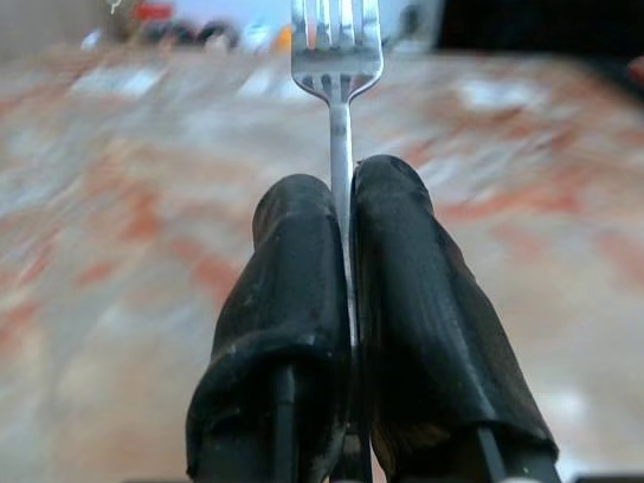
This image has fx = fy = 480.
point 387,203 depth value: 3.1 in
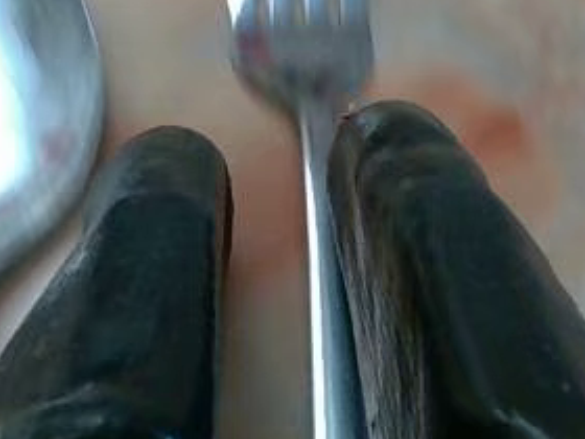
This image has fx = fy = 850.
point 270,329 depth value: 4.2 in
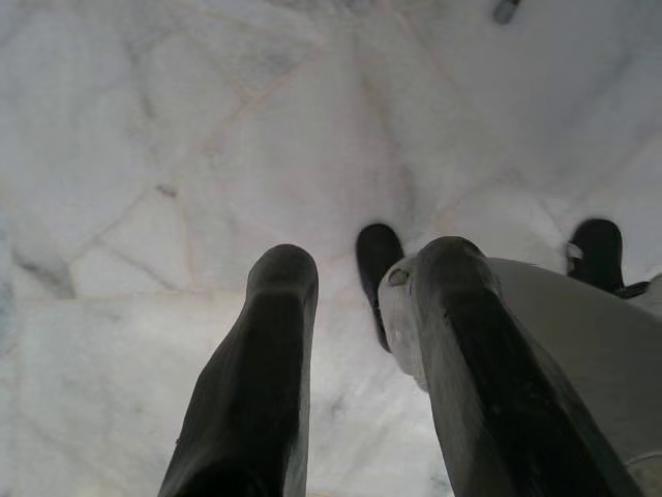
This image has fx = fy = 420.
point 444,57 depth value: 22.7 in
